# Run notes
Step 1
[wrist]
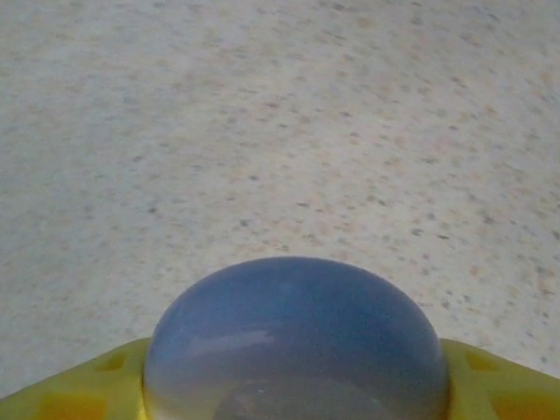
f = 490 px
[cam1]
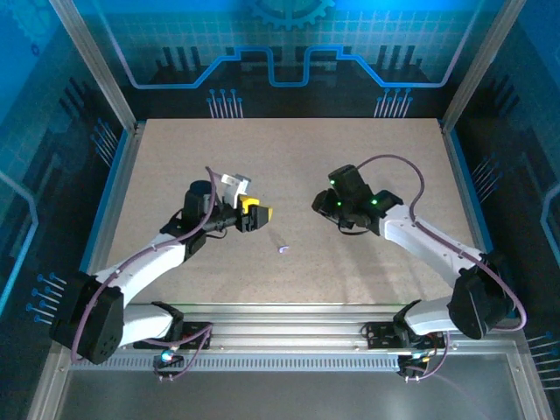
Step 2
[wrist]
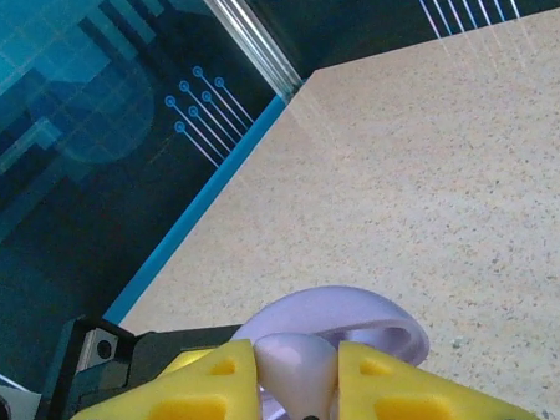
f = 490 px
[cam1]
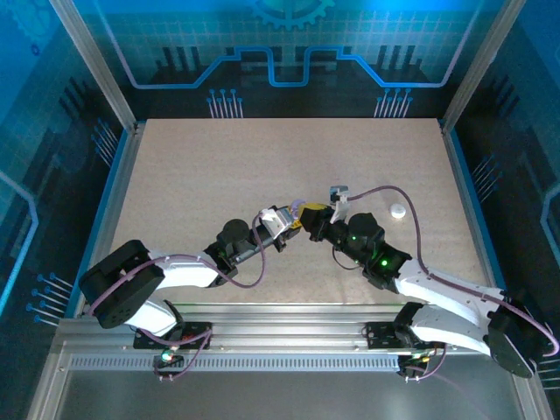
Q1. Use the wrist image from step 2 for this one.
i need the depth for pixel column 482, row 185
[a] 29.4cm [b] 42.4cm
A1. [b] 42.4cm

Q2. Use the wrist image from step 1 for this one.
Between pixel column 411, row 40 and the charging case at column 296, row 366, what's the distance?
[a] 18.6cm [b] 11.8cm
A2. [a] 18.6cm

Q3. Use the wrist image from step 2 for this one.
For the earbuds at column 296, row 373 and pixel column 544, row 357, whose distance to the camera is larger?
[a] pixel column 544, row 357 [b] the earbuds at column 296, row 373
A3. [a] pixel column 544, row 357

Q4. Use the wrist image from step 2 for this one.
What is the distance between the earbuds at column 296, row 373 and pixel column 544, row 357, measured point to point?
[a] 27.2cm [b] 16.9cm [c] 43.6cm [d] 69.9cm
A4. [a] 27.2cm

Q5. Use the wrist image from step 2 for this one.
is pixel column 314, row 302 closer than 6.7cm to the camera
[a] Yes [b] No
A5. [b] No

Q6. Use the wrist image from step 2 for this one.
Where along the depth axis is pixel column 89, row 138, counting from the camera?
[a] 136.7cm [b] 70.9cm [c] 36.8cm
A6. [b] 70.9cm

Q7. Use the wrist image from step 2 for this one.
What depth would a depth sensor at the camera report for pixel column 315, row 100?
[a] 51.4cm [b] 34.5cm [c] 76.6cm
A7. [c] 76.6cm

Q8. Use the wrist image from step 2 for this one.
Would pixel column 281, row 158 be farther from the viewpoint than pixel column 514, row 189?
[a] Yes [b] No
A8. [a] Yes

